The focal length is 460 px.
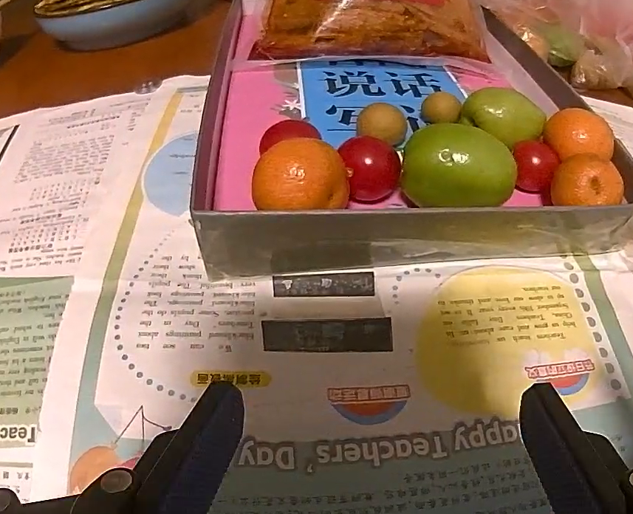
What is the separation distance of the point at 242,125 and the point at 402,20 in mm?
143

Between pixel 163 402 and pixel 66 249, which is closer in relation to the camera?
pixel 163 402

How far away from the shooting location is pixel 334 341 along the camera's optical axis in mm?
179

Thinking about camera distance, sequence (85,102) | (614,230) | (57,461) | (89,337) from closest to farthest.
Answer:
(57,461) < (89,337) < (614,230) < (85,102)

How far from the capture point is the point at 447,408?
0.526 ft

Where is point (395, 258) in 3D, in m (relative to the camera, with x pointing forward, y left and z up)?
(0.197, -0.034, 0.000)

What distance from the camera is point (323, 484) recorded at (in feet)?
0.466

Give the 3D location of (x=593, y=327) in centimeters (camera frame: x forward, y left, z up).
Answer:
(18.3, -12.8, -3.3)

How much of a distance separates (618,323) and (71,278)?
0.264 metres

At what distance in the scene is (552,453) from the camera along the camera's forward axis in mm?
82

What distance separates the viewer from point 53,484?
0.134 metres

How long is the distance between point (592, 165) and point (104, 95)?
327mm

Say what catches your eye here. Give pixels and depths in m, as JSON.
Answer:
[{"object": "shallow grey box", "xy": [416, 235], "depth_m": 0.184}]

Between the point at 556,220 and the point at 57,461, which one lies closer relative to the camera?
the point at 57,461

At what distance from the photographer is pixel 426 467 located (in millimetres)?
145

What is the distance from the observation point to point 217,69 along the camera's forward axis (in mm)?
253

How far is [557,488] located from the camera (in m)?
0.077

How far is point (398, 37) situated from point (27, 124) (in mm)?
283
